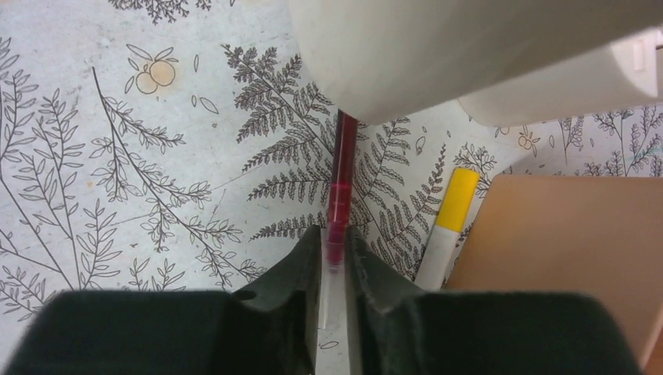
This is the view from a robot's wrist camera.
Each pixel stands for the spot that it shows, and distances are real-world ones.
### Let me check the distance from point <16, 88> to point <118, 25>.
4.4 cm

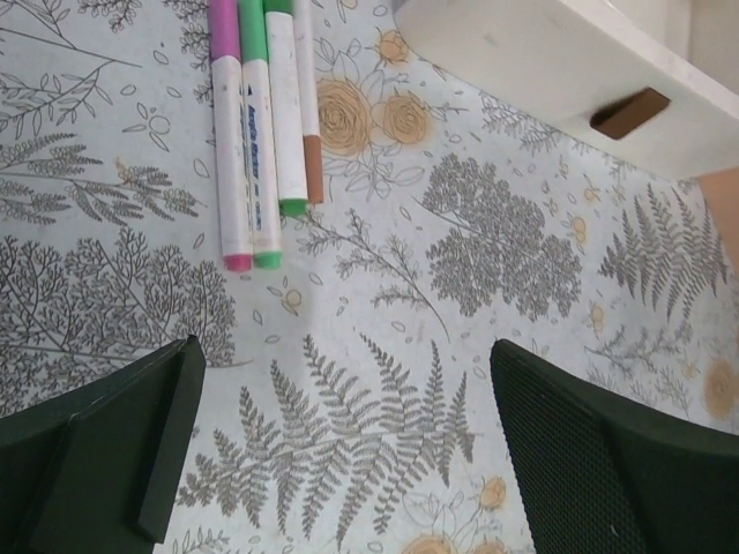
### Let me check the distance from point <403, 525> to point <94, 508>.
19.8 cm

